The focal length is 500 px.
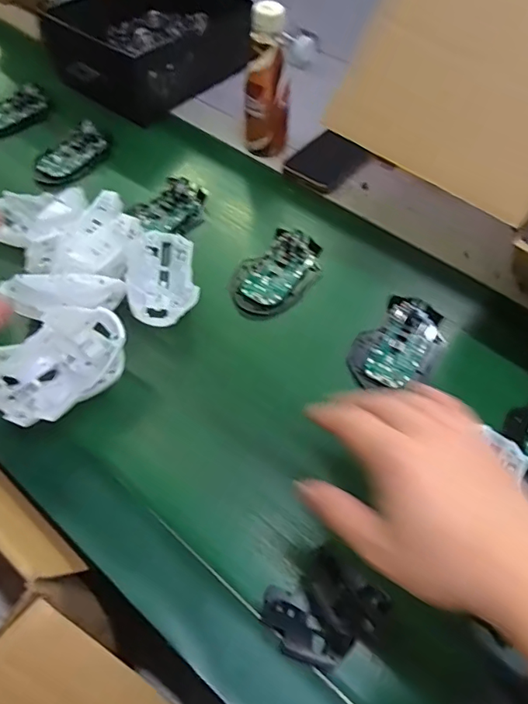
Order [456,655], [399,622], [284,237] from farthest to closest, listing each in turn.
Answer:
[284,237] → [399,622] → [456,655]

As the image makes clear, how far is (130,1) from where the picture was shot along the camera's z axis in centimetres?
72.8

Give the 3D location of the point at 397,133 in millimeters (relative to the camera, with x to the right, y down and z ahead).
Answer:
(116, -190, 431)

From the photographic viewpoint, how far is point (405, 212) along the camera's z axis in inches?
23.82

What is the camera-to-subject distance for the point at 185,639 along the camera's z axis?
13.78 inches

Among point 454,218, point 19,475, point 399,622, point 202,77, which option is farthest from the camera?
point 202,77

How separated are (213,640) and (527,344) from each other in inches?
20.40

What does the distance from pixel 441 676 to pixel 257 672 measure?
12.3cm

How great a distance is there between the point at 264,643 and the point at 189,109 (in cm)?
65.5

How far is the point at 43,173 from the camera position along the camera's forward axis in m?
0.604

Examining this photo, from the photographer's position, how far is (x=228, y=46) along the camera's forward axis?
2.268 ft

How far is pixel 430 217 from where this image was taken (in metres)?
0.601

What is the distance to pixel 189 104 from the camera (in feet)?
2.289

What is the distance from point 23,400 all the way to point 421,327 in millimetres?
365

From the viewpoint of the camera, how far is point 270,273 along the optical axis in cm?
52.2

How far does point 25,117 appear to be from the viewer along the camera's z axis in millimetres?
664

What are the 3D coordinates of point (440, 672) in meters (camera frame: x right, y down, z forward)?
(0.108, 0.195, 0.303)

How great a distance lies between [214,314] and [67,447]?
34.2 centimetres

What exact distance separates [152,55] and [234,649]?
648 mm

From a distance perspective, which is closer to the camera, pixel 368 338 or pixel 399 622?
pixel 399 622

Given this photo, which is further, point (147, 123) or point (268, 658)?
point (147, 123)

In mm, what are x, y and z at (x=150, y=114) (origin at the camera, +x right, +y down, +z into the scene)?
(-157, -328, 687)

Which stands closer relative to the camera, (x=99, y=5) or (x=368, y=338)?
(x=368, y=338)
